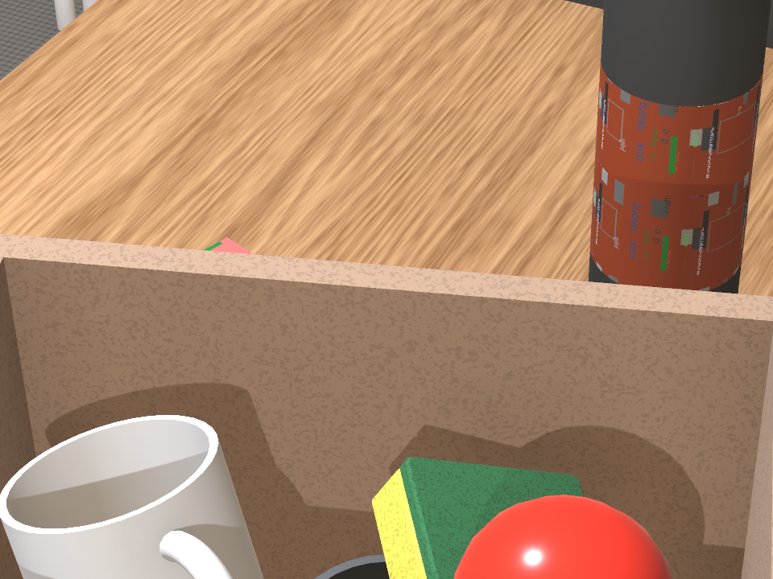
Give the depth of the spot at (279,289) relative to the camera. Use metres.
0.726
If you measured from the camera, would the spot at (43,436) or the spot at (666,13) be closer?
spot at (43,436)
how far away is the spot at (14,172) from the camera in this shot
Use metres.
1.169
